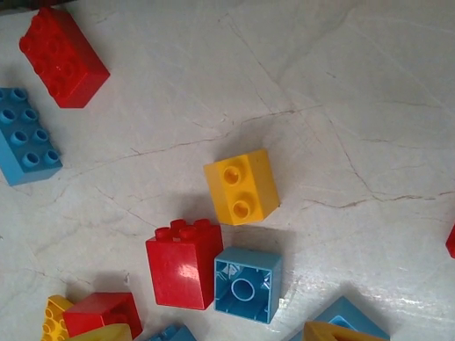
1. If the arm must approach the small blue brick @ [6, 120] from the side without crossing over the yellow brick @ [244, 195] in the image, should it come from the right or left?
left
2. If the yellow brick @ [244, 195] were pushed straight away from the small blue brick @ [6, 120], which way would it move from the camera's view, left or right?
right
